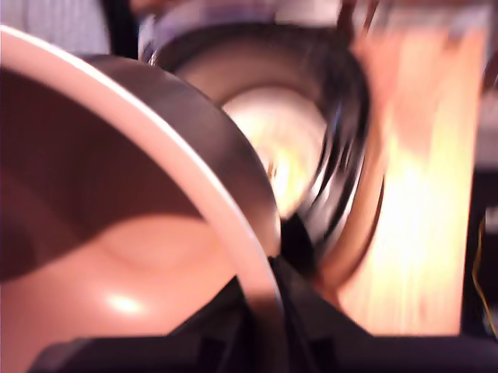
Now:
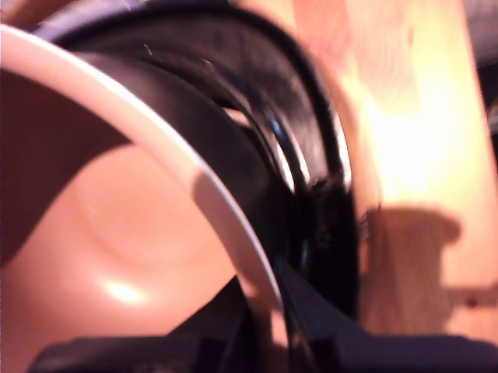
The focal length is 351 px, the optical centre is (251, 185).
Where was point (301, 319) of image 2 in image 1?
on the gripper
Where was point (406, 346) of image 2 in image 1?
on the gripper
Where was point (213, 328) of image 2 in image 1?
on the gripper
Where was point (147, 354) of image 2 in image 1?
on the gripper
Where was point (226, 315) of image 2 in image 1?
on the gripper
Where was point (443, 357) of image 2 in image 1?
on the gripper
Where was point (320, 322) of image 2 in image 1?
on the gripper
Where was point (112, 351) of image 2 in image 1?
on the gripper
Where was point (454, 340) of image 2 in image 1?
on the gripper
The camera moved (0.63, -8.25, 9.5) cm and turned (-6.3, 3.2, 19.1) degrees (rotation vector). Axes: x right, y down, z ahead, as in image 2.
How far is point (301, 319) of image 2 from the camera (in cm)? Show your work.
Same point in image 1: it moves with the camera, so can't triangulate
Depth: about 8.6 cm
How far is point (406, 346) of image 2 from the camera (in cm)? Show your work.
Same point in image 1: it moves with the camera, so can't triangulate
Depth: about 5.5 cm
